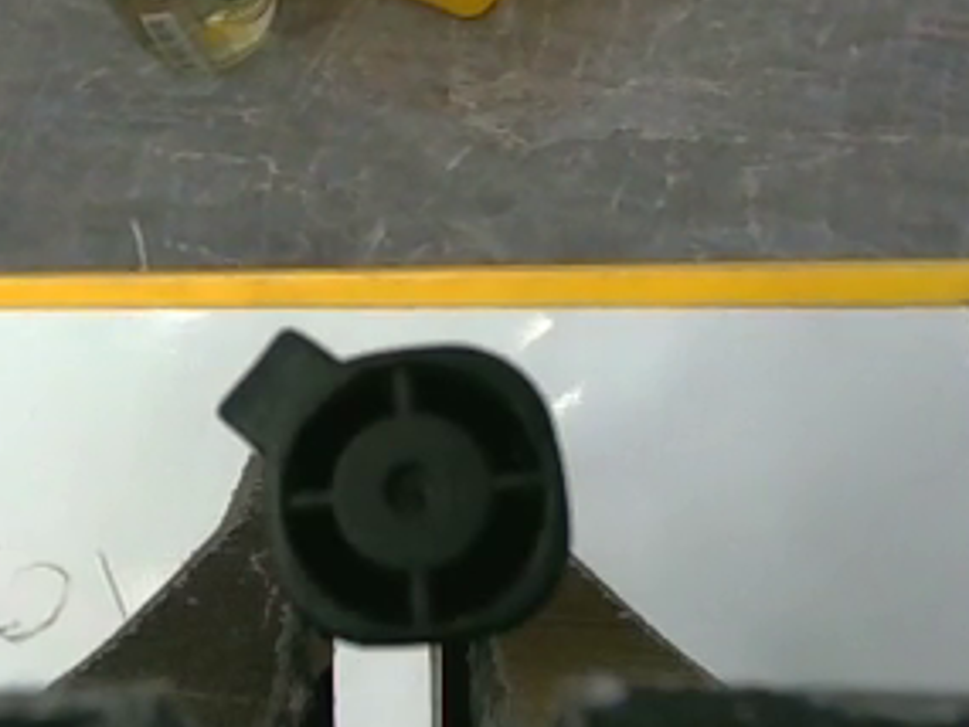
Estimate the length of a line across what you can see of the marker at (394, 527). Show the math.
Actual size ~ 1.7 cm
Edges: (394, 351), (394, 643)
Size in the image = 643 - 351 = 292 px
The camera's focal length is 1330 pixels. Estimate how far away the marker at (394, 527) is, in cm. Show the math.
Distance from the camera = focal length * actual size / size in the image = 1330 * 1.7 / 292 = 7.7 cm
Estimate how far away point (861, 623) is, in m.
0.21
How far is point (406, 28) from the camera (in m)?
0.53
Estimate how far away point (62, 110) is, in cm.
55.8
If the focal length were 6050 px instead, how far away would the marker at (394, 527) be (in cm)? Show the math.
Distance from the camera = focal length * actual size / size in the image = 6050 * 1.7 / 292 = 35.2 cm
